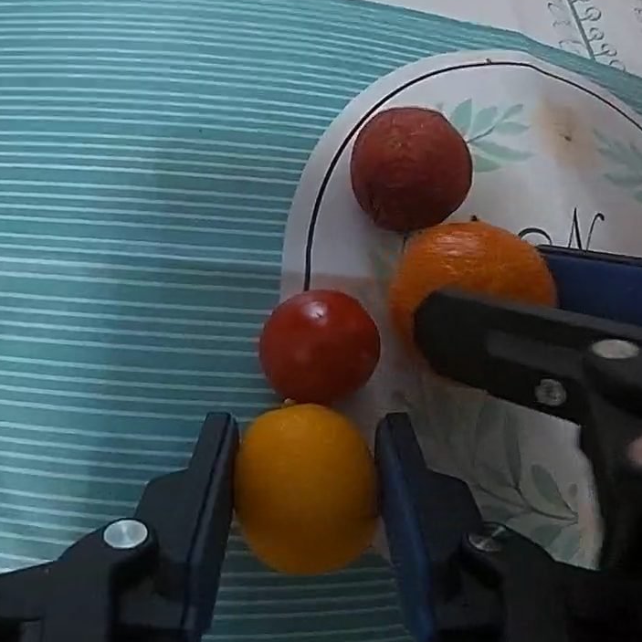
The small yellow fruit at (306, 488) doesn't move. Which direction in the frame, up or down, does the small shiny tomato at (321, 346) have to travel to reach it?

down

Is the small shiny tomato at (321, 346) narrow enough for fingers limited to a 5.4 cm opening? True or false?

true

